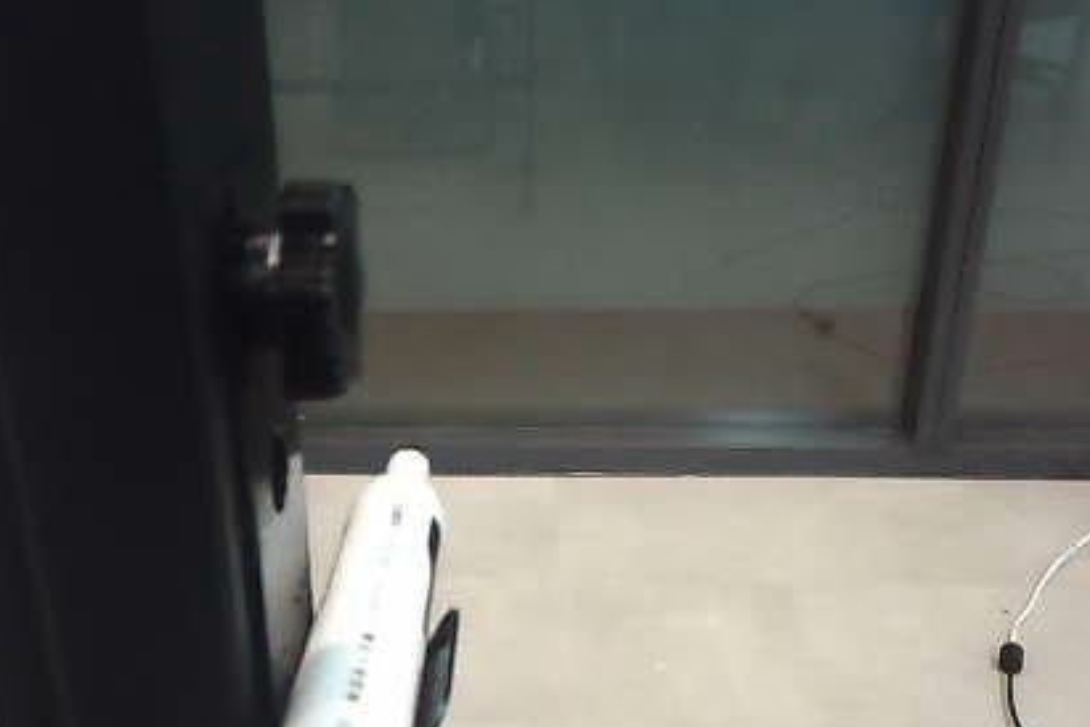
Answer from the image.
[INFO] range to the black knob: 114 millimetres
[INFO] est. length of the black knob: 21 millimetres
